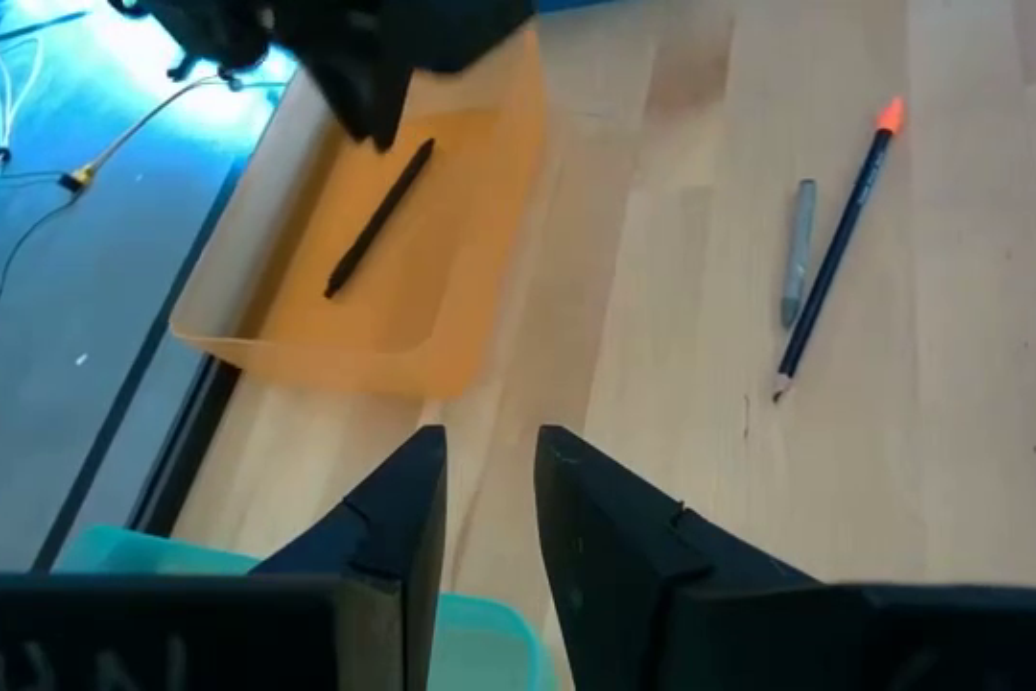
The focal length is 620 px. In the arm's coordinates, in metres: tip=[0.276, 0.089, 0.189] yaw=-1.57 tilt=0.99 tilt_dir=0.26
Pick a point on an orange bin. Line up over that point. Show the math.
Orange bin: pixel (390, 338)
Going straight down, the gripper lands at: (631, 641)
Error right in the picture ≈ -0.119 m
Error up in the picture ≈ 0.182 m
Picture right, in the arm's axes = (cos(yaw), sin(yaw)) = (cos(-1.57), sin(-1.57)) = (0.001, -1.000)
Picture up, in the arm's axes = (-sin(yaw), cos(yaw)) = (1.000, 0.001)
Move = error right * picture right + error up * picture up = -0.119 * (0.001, -1.000) + 0.182 * (1.000, 0.001) = (0.182, 0.119) m
Goal = tip + move = (0.276, 0.089) + (0.182, 0.119) = (0.458, 0.208) m
Distance to move = sqrt(0.182^2 + 0.119^2) = 0.217 m
Lined up before moving (within 0.02 m)? 0.217 >= 0.02, so no
